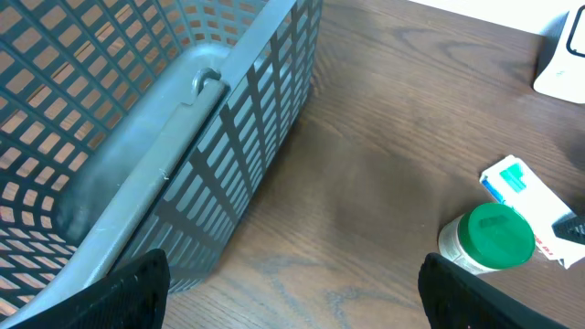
What width must the gripper clear to close on the green-lidded jar?
[A] 20 millimeters [B] 65 millimeters [C] 30 millimeters [D] 44 millimeters
=> B
Does the green-lidded jar or the white barcode scanner sit farther from the camera?
[A] the green-lidded jar [B] the white barcode scanner
=> B
